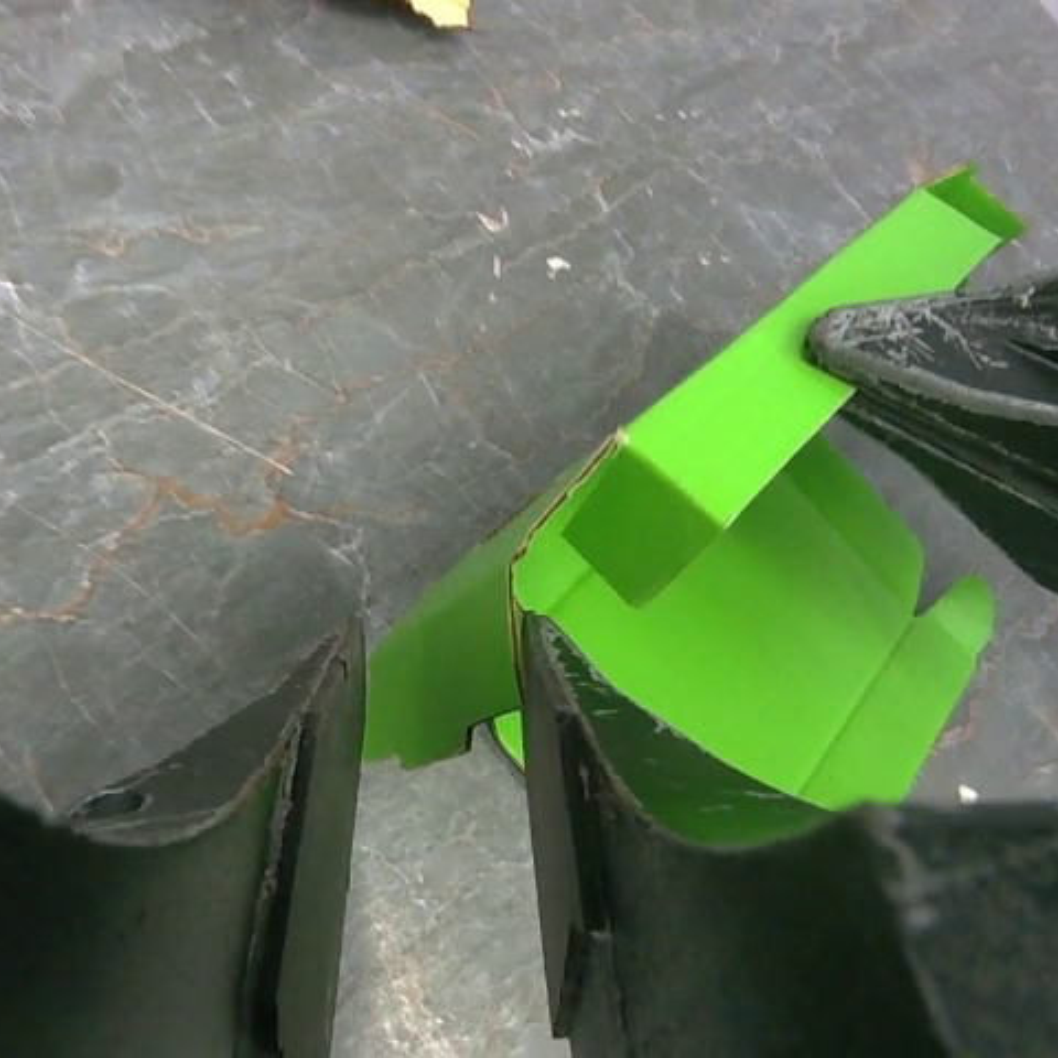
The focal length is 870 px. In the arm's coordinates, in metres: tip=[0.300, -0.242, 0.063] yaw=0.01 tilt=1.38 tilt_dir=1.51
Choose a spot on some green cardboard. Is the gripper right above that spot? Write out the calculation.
Green cardboard: at (796, 629)
Spot straight below the gripper: (398, 687)
Error right in the image ~ 0.126 m
Error up in the image ~ 0.040 m
Image right, in the arm's axes = (cos(yaw), sin(yaw)) = (cos(0.01), sin(0.01)) = (1.000, 0.010)
Image up, in the arm's axes = (-sin(yaw), cos(yaw)) = (-0.010, 1.000)
Move = error right * image right + error up * image up = 0.126 * (1.000, 0.010) + 0.040 * (-0.010, 1.000) = (0.126, 0.041) m
Target = tip + move = (0.300, -0.242) + (0.126, 0.041) = (0.426, -0.201) m
Distance to move = sqrt(0.126**2 + 0.041**2) = 0.133 m
Lined up (within 0.02 m)? 0.133 >= 0.02, so no
